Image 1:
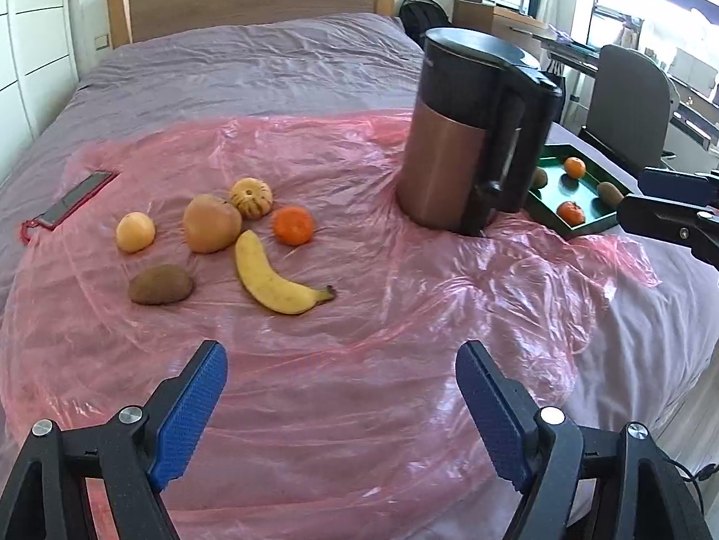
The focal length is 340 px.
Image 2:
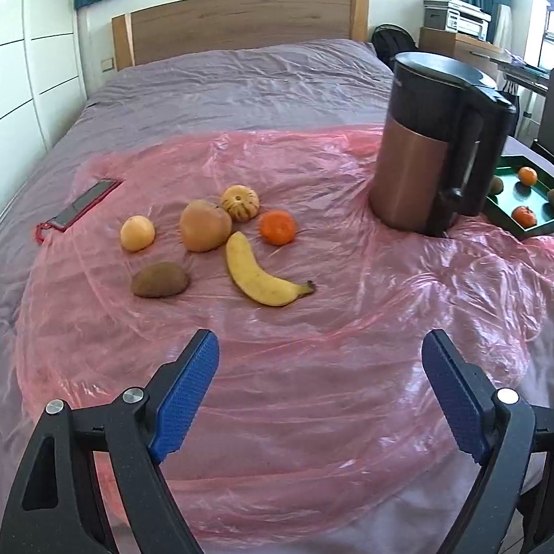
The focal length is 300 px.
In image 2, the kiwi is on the left.
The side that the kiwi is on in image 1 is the left.
